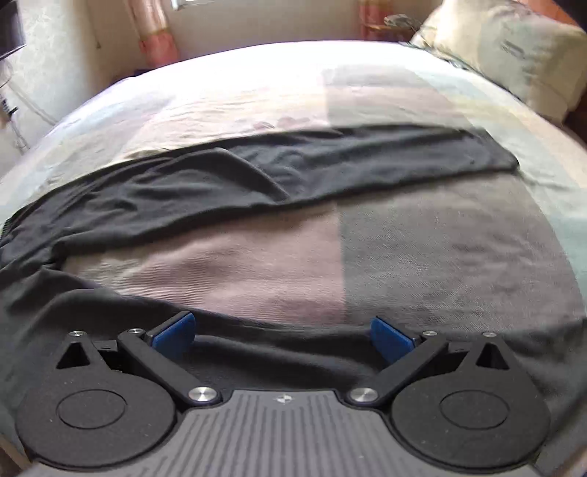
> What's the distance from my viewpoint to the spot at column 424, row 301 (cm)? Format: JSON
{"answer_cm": 16.6}
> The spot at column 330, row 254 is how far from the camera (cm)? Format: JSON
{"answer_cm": 20.2}
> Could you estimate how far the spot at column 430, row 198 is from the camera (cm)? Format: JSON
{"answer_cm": 22.6}
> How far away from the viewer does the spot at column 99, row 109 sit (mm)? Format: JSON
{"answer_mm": 694}
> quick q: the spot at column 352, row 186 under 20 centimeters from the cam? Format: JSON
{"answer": false}
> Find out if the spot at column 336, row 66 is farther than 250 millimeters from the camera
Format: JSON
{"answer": true}
